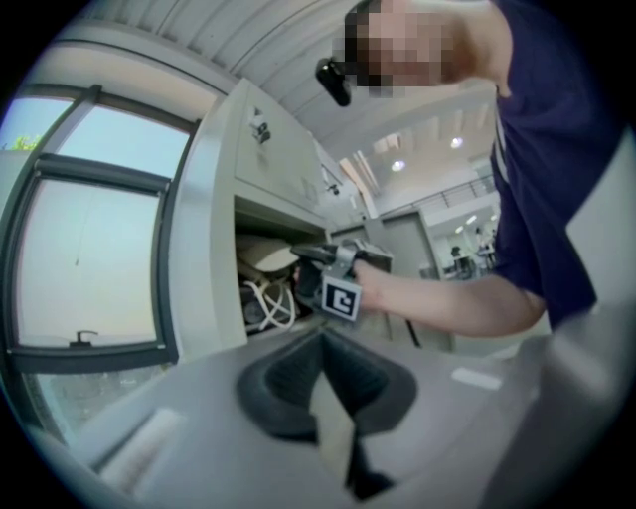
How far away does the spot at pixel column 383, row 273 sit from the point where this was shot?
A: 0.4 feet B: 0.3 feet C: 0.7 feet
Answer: C
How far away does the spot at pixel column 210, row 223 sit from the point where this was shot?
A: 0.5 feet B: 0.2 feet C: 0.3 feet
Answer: A
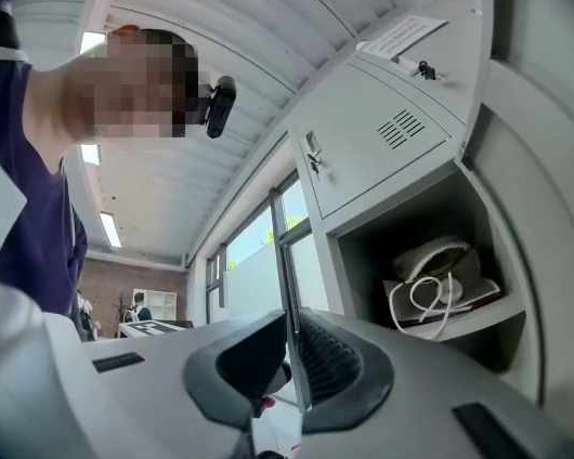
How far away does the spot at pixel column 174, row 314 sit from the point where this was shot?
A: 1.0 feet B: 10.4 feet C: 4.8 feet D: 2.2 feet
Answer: B
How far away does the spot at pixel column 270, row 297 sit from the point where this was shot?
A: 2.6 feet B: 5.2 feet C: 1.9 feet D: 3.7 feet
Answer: B
